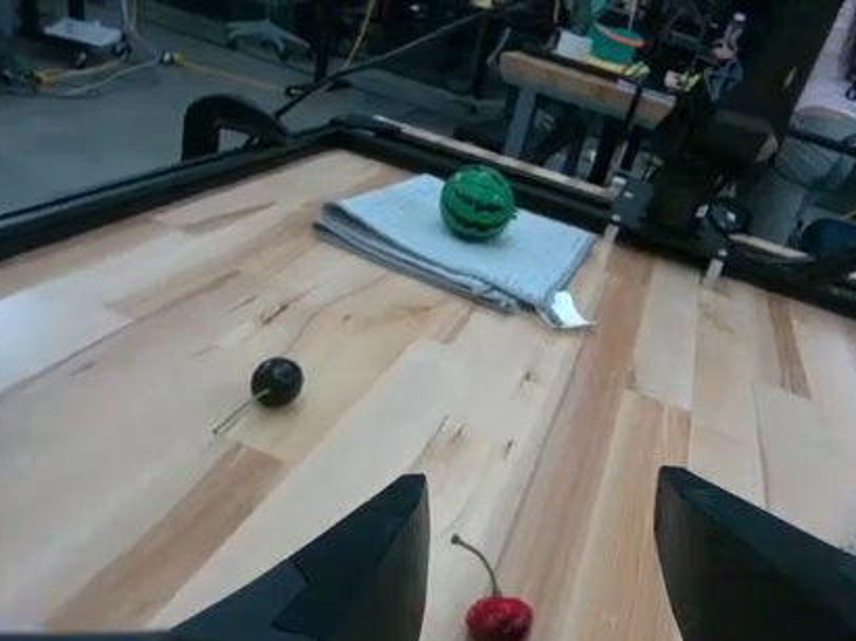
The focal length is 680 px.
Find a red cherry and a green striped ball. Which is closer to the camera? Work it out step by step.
Red cherry: at (502, 623), depth ≈ 24.0 cm
Green striped ball: at (479, 203), depth ≈ 53.6 cm
Comparison: 24.0 < 53.6
Answer: red cherry
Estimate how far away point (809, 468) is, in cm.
40.2
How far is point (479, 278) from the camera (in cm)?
49.7
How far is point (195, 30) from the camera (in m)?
4.458
